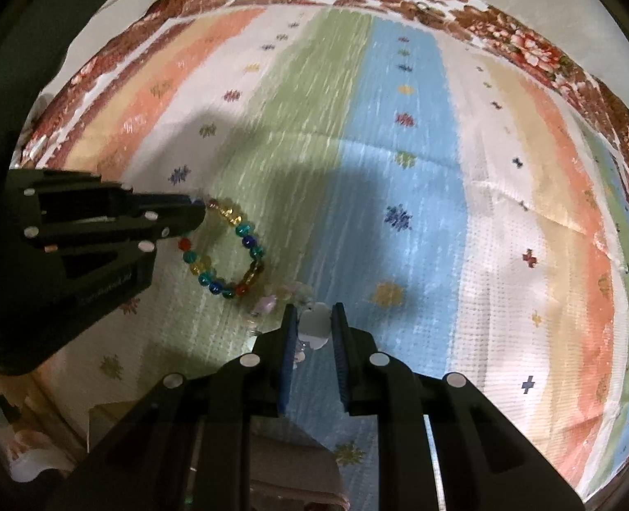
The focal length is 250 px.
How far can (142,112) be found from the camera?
0.762 feet

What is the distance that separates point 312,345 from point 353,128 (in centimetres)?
18.9

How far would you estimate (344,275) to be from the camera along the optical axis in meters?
0.170

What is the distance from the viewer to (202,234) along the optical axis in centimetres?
18.0

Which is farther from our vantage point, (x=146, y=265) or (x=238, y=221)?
(x=238, y=221)

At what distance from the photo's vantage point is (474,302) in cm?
16.2

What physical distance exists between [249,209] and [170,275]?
0.261 ft

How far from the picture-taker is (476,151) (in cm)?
20.6

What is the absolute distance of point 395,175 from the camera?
19.5cm

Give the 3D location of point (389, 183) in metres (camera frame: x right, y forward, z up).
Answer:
(0.061, 0.192, 0.058)

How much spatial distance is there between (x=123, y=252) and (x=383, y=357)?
10.1 cm

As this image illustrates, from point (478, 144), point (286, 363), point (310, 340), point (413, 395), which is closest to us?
point (413, 395)

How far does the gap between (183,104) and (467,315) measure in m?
0.356

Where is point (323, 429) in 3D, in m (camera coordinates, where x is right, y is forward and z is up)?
(0.005, 0.137, -0.115)

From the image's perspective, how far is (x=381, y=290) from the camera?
167 millimetres

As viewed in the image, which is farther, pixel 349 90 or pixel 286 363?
pixel 349 90

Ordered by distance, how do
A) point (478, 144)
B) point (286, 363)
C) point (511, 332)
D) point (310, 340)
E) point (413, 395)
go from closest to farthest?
point (413, 395) → point (286, 363) → point (310, 340) → point (511, 332) → point (478, 144)

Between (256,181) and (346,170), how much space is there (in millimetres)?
73

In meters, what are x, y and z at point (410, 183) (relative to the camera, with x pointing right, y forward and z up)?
(0.079, 0.192, 0.059)

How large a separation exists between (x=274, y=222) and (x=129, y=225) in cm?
10.9

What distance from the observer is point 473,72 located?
26.4cm

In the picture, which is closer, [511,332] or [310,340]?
[310,340]

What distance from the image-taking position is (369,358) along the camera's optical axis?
80mm
